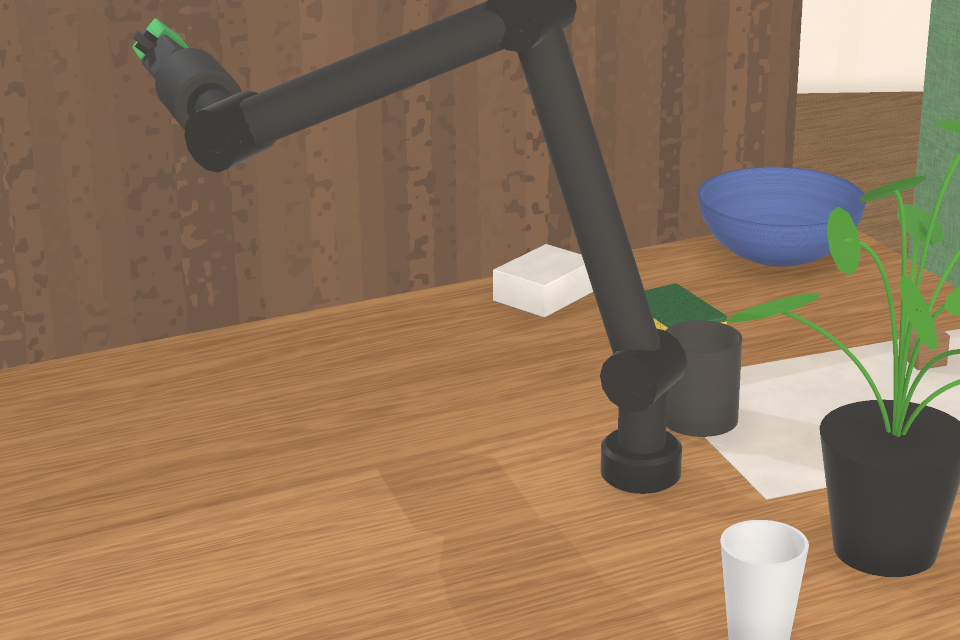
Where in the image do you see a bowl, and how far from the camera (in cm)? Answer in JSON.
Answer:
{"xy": [776, 207], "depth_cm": 230.1}

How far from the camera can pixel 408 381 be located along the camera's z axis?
6.382 ft

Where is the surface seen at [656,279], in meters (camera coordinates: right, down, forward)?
(0.202, -0.046, 2.176)

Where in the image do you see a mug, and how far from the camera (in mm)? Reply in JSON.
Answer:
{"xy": [706, 379], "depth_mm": 1802}

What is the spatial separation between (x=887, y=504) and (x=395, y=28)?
2.829 feet

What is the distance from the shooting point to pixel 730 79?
2347 millimetres

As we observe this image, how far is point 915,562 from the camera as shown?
1.595m

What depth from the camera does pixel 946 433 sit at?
1.592m

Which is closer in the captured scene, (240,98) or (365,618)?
(365,618)

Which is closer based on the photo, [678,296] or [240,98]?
[240,98]

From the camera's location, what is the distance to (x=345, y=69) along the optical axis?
164.0 cm

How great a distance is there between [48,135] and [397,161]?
0.407 m

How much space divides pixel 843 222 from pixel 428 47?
385 mm

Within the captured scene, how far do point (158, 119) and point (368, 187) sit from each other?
0.267m

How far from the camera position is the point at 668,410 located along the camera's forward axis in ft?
6.025

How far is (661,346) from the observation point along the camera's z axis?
1704mm

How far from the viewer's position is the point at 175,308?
215.1 cm

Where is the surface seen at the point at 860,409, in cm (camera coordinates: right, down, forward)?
(32.7, 7.7, 163.3)

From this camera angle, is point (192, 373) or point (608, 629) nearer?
point (608, 629)
